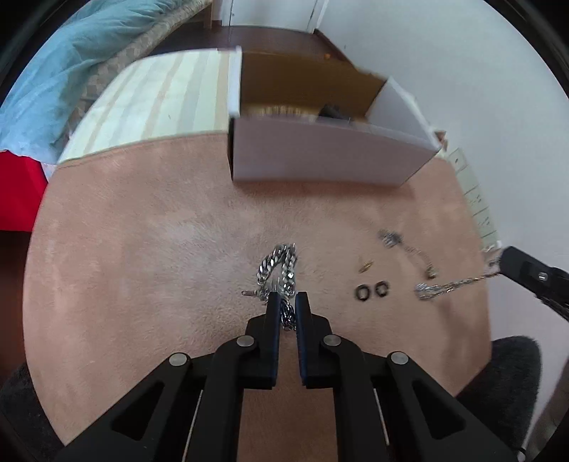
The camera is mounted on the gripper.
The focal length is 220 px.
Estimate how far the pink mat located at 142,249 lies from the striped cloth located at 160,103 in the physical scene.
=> My estimate is 18.5cm.
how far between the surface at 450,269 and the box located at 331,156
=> That's roughly 18.7cm.
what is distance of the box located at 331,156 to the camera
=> Close to 16.0cm.
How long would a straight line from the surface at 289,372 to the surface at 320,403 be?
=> Around 3.7cm, point to point.
